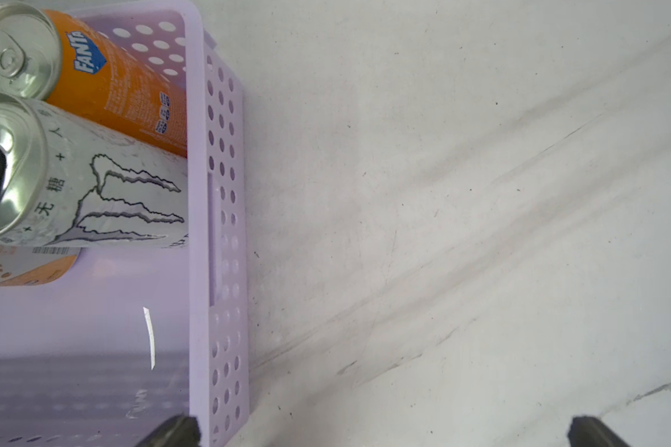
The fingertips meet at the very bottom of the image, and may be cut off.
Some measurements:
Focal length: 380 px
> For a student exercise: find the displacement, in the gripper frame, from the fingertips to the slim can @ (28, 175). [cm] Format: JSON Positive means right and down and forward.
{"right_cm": -13.6, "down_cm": -3.7, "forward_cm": 7.3}
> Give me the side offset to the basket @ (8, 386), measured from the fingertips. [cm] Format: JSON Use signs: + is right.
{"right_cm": -29.0}
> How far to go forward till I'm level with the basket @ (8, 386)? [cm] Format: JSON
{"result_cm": 14.4}
